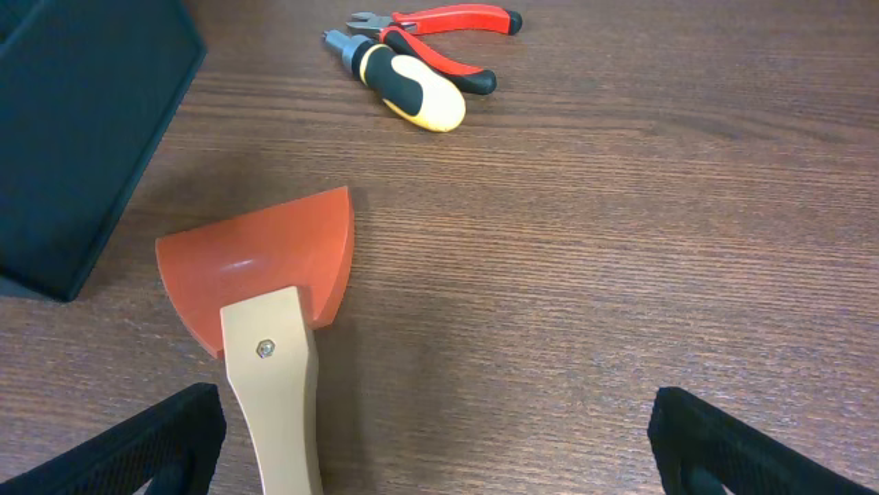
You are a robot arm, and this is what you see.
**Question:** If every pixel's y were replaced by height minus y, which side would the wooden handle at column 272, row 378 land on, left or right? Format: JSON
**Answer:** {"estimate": "left"}

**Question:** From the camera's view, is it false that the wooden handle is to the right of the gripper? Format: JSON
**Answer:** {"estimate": "yes"}

